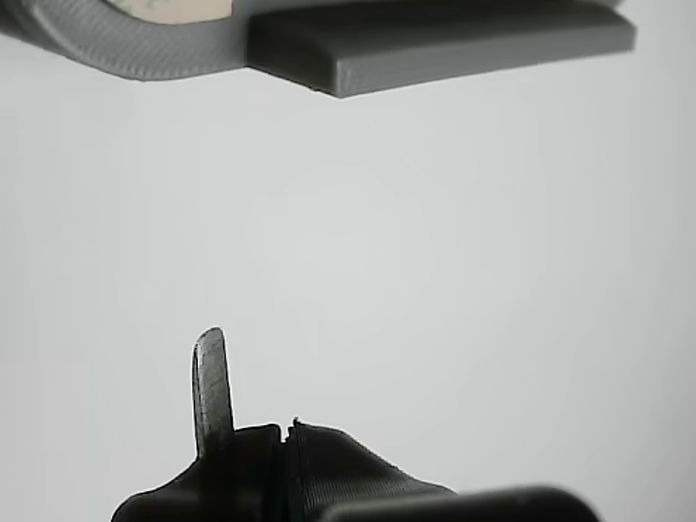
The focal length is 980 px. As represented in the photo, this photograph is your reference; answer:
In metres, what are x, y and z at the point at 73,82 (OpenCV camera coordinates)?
(-0.056, -0.037, 0.187)

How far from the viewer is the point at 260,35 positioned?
0.146 metres

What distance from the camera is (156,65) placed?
13.9 cm

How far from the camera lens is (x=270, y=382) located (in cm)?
26.3

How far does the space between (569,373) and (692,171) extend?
0.115 m

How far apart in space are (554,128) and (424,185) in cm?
6.8

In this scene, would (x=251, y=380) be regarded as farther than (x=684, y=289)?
No

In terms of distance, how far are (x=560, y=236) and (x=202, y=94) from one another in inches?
7.04

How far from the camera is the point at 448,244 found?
11.82 inches

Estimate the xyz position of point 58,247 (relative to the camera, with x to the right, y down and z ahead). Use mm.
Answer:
(-62, -3, 198)

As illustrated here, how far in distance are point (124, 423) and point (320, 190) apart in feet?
0.257

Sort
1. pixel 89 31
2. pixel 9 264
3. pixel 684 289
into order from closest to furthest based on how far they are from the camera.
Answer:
pixel 89 31, pixel 9 264, pixel 684 289

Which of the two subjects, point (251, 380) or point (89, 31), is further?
point (251, 380)

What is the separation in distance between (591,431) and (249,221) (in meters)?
0.260

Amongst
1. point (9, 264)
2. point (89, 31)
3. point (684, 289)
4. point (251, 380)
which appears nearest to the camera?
point (89, 31)

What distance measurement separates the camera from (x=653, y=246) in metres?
0.414

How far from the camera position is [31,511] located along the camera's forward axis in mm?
214

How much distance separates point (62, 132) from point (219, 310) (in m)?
0.069

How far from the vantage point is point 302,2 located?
154mm

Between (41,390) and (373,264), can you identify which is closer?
(41,390)

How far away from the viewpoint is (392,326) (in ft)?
0.963

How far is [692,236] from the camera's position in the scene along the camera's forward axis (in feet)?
1.469

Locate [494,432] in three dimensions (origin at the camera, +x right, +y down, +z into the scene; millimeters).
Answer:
(56, 66, 367)
